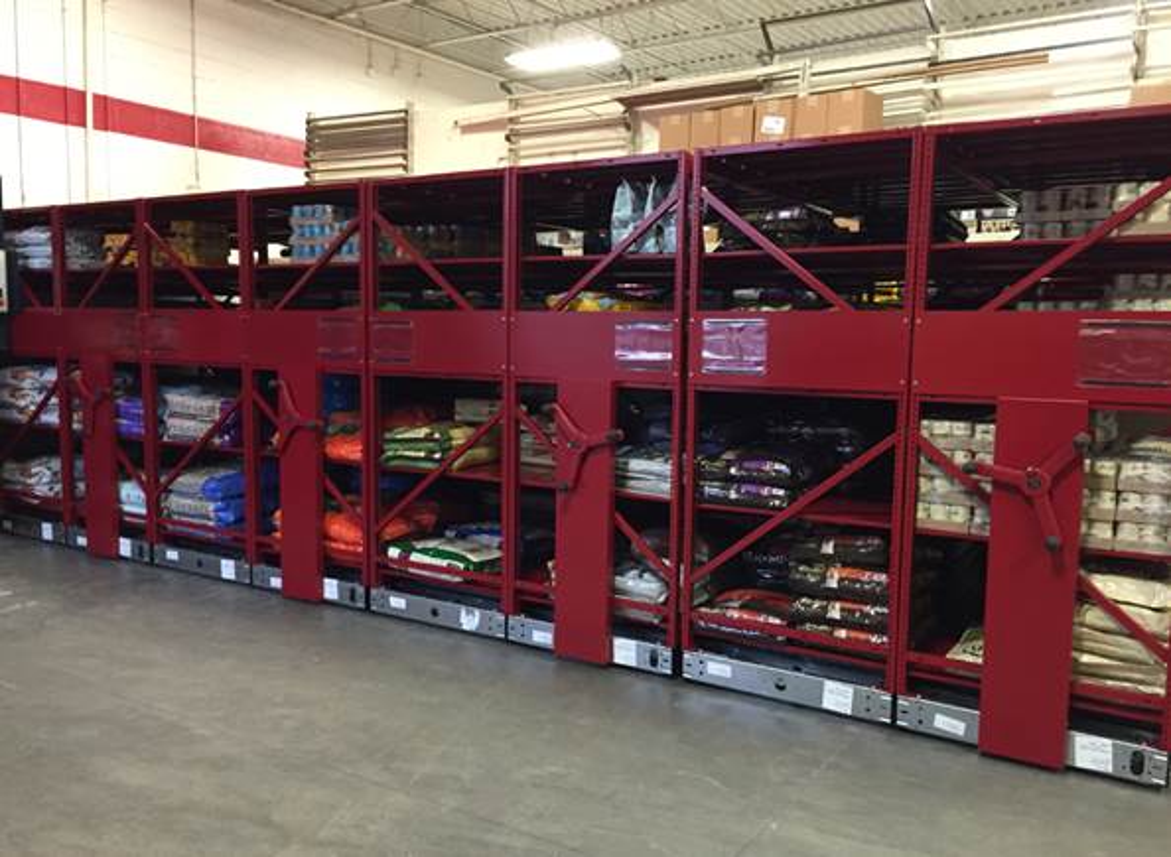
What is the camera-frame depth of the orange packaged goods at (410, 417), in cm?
635.9
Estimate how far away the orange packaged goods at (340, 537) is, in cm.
627.3
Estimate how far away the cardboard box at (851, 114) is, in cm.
506.2
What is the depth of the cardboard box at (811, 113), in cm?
512.9
